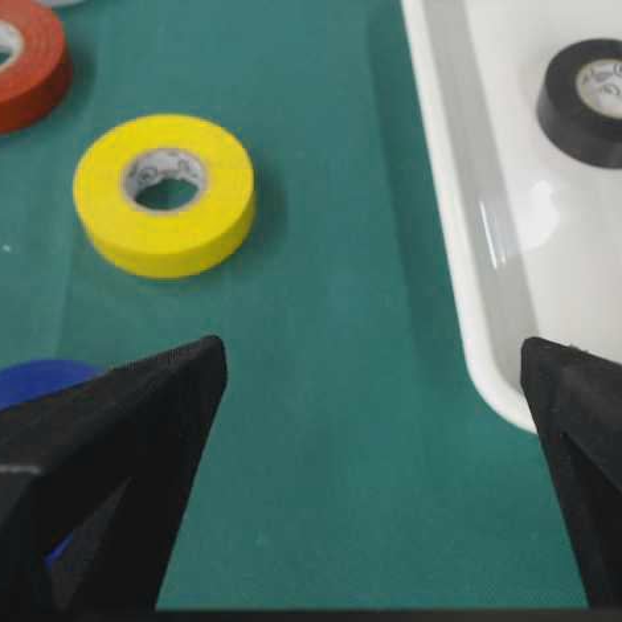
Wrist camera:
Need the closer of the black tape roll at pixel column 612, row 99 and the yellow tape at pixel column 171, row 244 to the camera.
yellow tape
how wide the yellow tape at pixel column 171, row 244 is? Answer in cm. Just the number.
7.2
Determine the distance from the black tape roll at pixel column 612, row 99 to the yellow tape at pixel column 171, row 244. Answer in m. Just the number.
0.218
